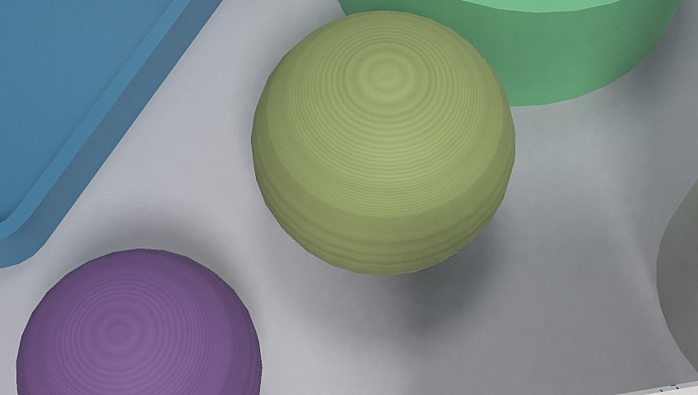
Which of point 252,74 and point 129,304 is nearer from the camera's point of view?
point 129,304

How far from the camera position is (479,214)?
258 millimetres

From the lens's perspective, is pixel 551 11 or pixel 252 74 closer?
pixel 551 11

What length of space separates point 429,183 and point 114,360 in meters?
0.079

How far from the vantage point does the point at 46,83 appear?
0.317 m

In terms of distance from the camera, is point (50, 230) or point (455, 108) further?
point (50, 230)

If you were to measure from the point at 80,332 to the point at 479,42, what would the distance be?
0.428 ft

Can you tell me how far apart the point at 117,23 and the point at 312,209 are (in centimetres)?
11.2

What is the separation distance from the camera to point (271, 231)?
300mm

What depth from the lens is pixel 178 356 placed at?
0.230 metres

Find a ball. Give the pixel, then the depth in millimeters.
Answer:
(383, 142), 241 millimeters

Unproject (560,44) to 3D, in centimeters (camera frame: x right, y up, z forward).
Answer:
(5.7, 4.1, 28.8)

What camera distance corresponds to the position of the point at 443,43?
0.834 ft

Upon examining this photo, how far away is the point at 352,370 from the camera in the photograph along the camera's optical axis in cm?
28.4

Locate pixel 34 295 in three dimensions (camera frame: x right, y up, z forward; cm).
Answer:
(-8.5, -2.6, 29.3)

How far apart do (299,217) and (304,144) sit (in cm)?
1.9

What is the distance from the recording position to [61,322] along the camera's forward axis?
0.234 metres

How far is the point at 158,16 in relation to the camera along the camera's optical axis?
327mm
